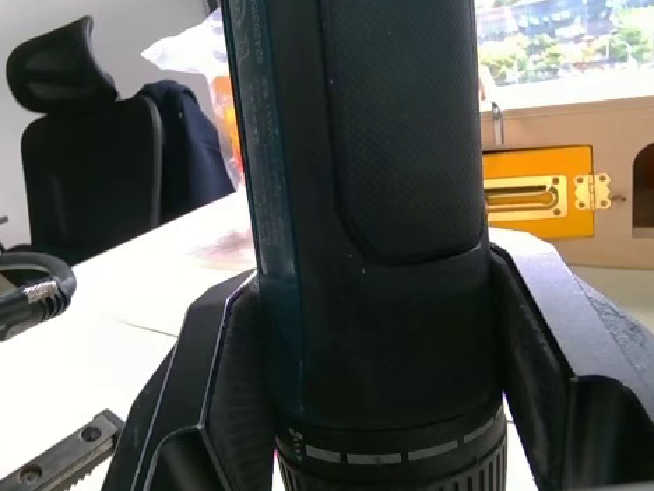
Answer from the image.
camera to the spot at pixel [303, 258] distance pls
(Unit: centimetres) Roughly 7.2 cm
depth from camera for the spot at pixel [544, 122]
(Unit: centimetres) Roughly 39.9 cm
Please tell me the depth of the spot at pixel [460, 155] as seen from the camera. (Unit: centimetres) Roughly 7.2 cm
